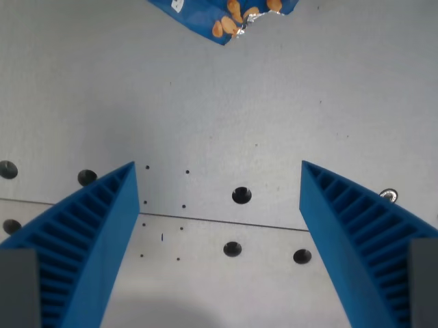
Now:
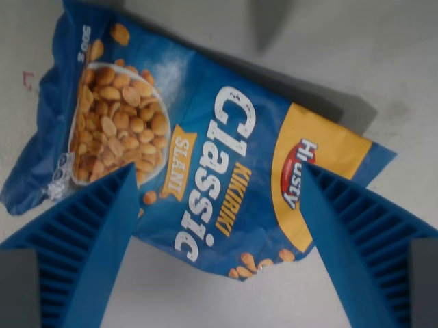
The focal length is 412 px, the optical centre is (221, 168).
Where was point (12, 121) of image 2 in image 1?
out of view
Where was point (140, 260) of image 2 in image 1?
[123, 21]
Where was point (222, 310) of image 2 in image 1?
[201, 95]
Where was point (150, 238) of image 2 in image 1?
out of view
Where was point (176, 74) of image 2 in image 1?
out of view
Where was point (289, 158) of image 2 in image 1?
out of view
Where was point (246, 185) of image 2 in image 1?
out of view
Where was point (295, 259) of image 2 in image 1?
[282, 8]
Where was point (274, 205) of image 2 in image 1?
out of view
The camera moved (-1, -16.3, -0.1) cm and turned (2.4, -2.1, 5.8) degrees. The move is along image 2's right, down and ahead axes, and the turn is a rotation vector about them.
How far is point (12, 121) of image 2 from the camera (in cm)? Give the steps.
Same point in image 1: out of view, so can't triangulate
Estimated depth ≈ 28.1 cm
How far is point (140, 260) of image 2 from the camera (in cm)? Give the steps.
Same point in image 1: (123, 21)
Lens distortion: small
Corrected for the turn = (123, 21) rotated by (-2.4, 2.1, -5.8) degrees = (127, 51)
Disparity in y = 51 - 260 = -209 px
Pixels from centre = 51 - 168 = -117 px
Depth = (focal length · move down - pixels from centre · move ahead) / disparity = (412 · (-16.3) - (-117) · (-0.1)) / (-209) = (-6715.6 - 11.7) / (-209) = -6727.3 / (-209) = 32.2 cm
